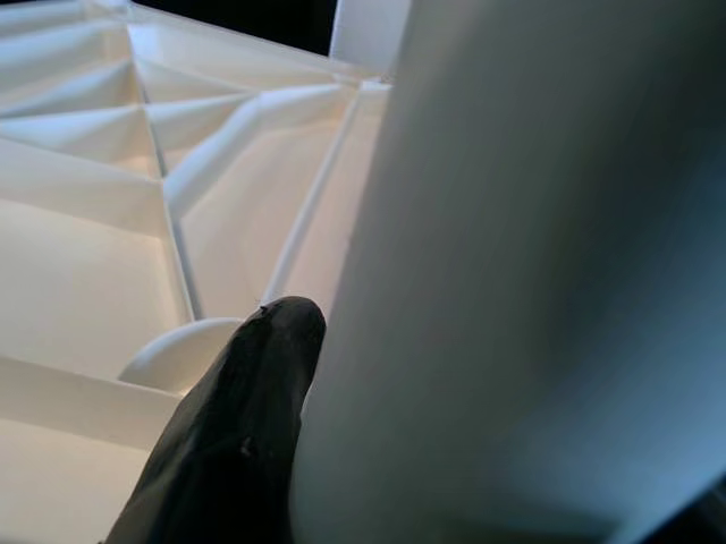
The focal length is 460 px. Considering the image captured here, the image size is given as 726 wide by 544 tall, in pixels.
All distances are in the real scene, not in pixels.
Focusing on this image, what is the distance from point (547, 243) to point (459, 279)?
0.47 inches

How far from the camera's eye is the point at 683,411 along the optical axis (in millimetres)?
64

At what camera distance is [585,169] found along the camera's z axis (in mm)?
56

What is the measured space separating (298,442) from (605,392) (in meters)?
0.04

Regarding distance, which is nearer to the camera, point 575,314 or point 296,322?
point 575,314

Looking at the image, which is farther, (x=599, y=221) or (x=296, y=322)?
(x=296, y=322)

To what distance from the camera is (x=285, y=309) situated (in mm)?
85

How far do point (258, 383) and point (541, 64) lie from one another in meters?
0.06

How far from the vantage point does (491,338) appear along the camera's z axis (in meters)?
0.07

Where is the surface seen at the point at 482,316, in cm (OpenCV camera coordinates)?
(1.7, 0.7, 6.5)

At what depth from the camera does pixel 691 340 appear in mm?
58

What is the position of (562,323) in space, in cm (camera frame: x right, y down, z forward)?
(2.6, 0.8, 6.0)

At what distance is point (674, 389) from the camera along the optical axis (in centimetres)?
6.2

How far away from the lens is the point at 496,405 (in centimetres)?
6.7

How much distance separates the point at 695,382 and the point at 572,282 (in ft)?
0.08

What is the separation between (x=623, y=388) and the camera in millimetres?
62

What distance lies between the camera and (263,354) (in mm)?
71

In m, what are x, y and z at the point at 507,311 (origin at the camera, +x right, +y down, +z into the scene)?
(0.020, 0.006, 0.063)
